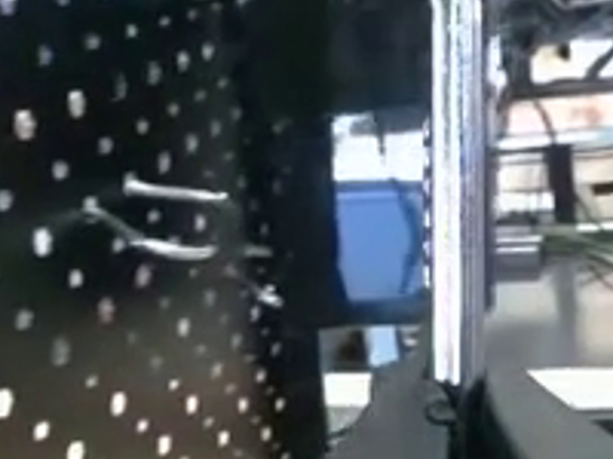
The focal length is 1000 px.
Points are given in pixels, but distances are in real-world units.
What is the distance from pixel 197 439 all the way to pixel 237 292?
0.059m

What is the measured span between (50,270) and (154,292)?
60 mm

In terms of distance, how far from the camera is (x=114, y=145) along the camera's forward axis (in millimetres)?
258

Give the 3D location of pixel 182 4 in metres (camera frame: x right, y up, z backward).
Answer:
(-0.037, 0.068, -0.304)

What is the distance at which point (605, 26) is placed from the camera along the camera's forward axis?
2069 mm

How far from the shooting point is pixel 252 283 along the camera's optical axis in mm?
371

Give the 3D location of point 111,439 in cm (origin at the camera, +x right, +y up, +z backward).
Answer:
(-4.9, -5.4, -25.7)

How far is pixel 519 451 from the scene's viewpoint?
8.1 cm

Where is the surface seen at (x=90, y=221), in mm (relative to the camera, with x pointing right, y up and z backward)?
(-52, 2, -245)

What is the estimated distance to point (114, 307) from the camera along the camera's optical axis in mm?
258

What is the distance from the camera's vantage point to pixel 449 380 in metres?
0.097

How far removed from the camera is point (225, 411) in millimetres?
345

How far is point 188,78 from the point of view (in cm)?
31.0

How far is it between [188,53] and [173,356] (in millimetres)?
93

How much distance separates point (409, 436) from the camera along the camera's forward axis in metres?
0.085

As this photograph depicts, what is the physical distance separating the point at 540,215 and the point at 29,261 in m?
3.315
